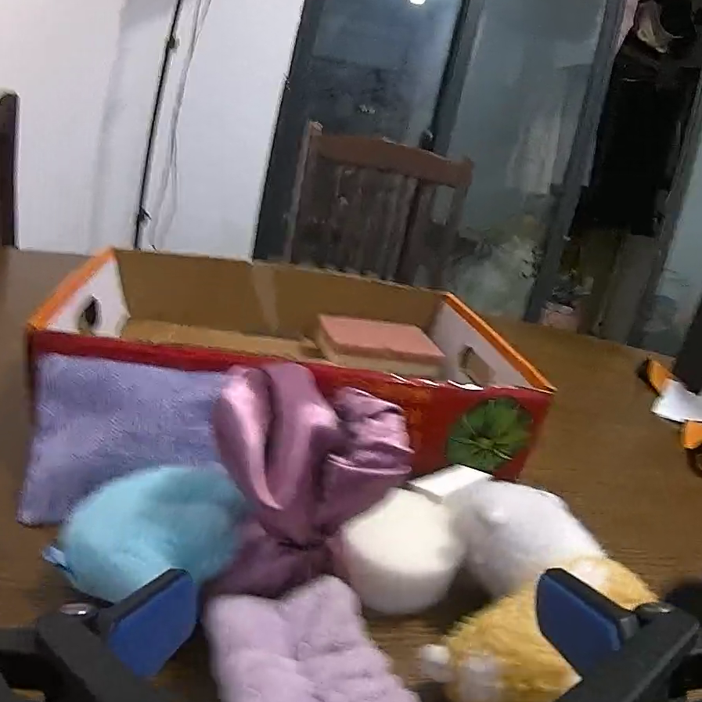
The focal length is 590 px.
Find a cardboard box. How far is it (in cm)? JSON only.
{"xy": [173, 311], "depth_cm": 51.6}
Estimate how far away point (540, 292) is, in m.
2.298
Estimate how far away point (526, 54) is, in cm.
185.3
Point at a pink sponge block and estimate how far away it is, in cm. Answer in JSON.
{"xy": [403, 349], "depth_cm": 49.6}
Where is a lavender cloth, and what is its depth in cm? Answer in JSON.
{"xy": [299, 667], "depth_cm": 18.4}
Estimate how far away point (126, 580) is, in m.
0.197
